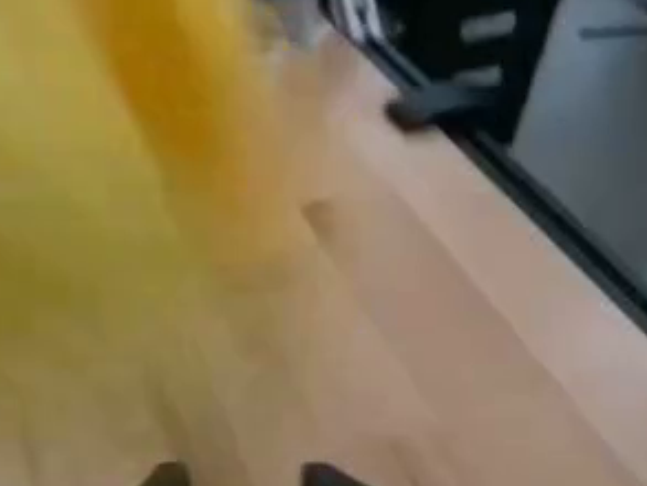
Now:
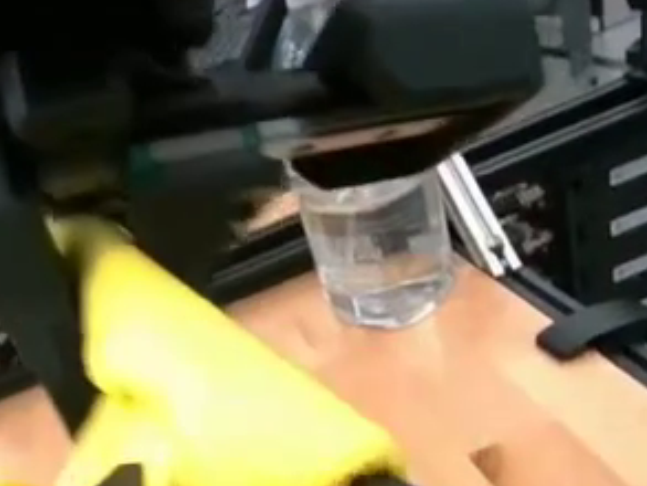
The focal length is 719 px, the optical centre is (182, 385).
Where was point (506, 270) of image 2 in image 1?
[366, 37]
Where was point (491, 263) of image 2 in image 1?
[352, 26]
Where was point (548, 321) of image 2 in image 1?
[397, 91]
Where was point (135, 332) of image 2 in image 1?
moved
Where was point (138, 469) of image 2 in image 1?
moved
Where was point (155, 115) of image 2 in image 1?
out of view
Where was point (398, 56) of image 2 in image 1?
out of view
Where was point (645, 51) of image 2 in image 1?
out of view
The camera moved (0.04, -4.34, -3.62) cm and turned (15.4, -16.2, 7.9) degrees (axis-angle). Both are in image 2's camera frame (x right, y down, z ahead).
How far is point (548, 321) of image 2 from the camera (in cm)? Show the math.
Same point in image 1: (397, 91)
Lens distortion: small
With the camera's turn undone = (397, 91) rotated by (-15.4, 16.2, -7.9) degrees = (584, 236)
Disparity in y = 236 - 321 = -85 px
Pixels from centre = 236 - 385 = -149 px
Depth = (focal length × move down - pixels from centre × move ahead) / disparity = (719 × (-4.34) - (-149) × (-3.62)) / (-85) = (-3120.46 - 539.38) / (-85) = -3659.84 / (-85) = 43.1 cm
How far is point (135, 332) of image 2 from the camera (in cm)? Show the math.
Same point in image 1: it moved, so can't triangulate
Depth ≈ 12.5 cm
